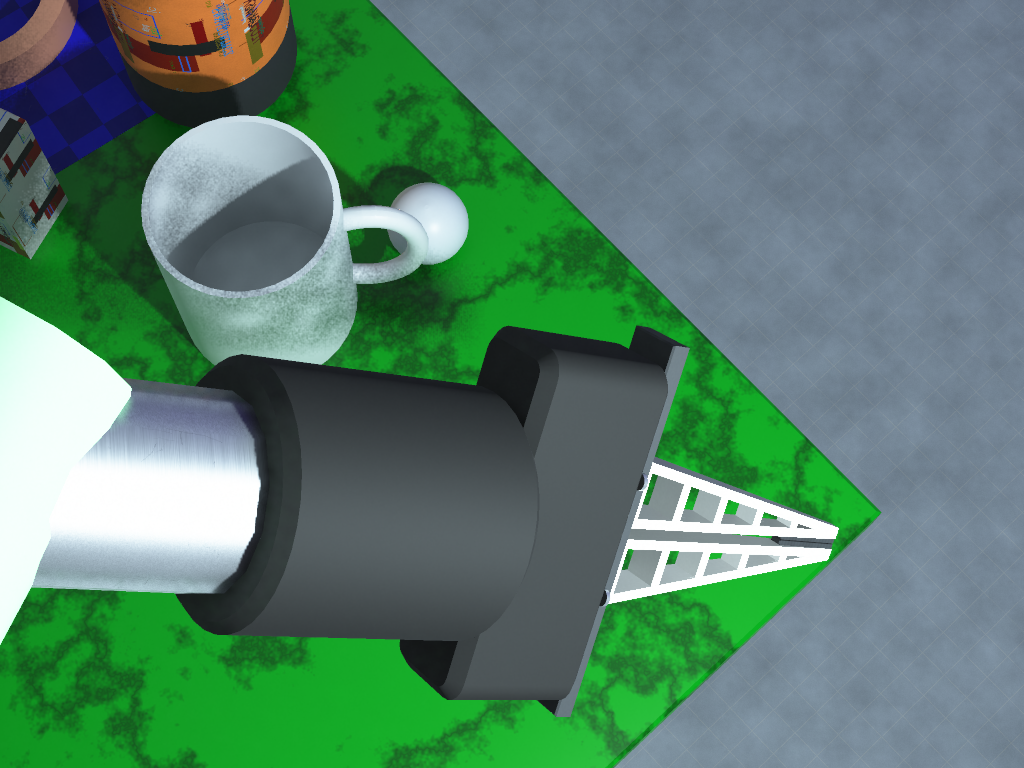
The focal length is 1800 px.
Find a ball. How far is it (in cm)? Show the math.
Position in the image: (435, 219)
Edges: (416, 184), (453, 254)
Span in the image = sqrt((453 - 416)^2 + (254 - 184)^2) = 79 px
Real span ≈ 3.8 cm
Depth = focal length * real span / span in the image = 1800 * 3.8 / 79 = 86.6 cm
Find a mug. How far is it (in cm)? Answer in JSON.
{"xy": [258, 235], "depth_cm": 89.0}
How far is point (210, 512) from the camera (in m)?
0.397
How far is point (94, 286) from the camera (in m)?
0.884
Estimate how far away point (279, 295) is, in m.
0.769
